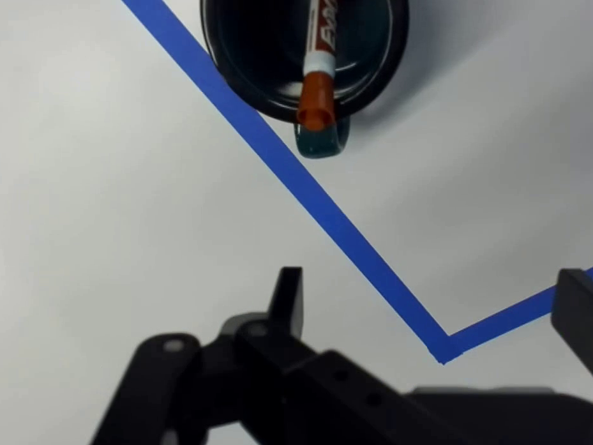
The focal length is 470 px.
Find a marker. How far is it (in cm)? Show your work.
Pixel: (316, 104)
Edges: (303, 64), (335, 65)
Span in the image = √((335 - 303)² + (65 - 64)²) = 32 px
Real span ≈ 1.6 cm
Depth = focal length · real span / span in the image = 470 · 1.6 / 32 = 23.5 cm
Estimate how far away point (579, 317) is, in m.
0.143
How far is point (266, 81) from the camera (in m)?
0.251
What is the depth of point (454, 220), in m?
0.367
